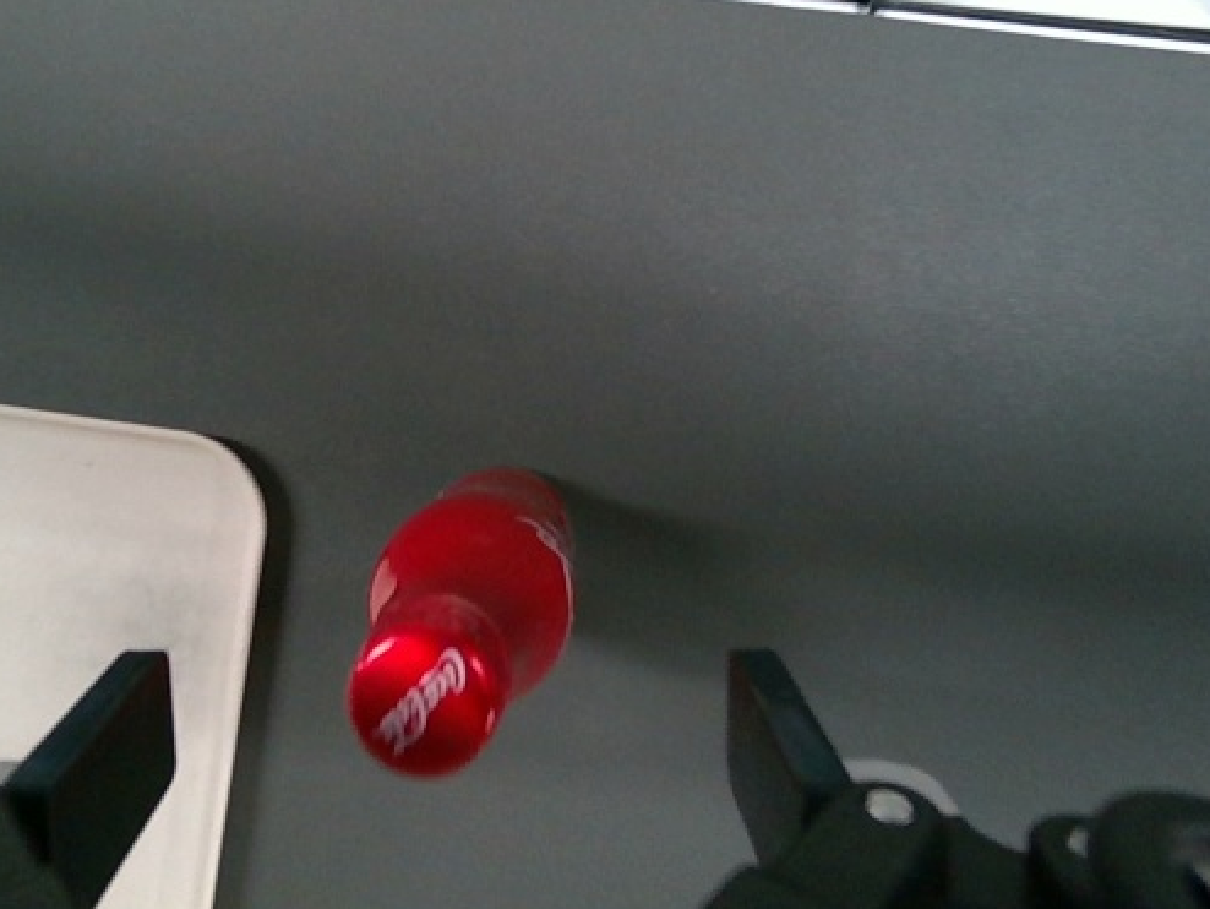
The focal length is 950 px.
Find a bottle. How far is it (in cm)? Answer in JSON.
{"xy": [469, 650], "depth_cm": 16.4}
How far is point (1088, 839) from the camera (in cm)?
8.8
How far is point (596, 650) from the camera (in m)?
0.34
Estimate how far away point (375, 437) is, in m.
0.35
